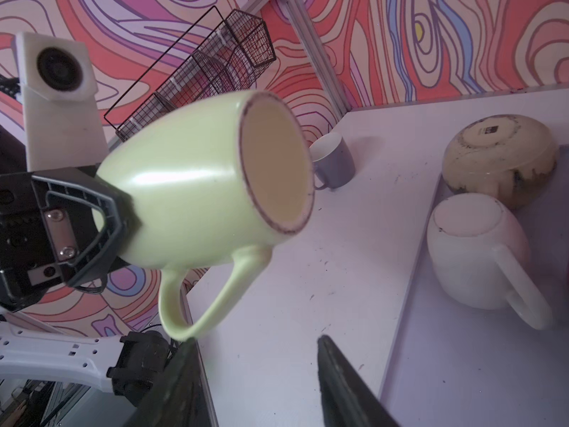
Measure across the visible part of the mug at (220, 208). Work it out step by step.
Physical span ≈ 7.3 cm
Opposite edges: (163, 116), (260, 272)
Span in pixels = sqrt((260 - 163)^2 + (272 - 116)^2) = 184 px
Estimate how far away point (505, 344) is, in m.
0.230
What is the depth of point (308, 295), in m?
0.412
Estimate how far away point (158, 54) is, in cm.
55.4
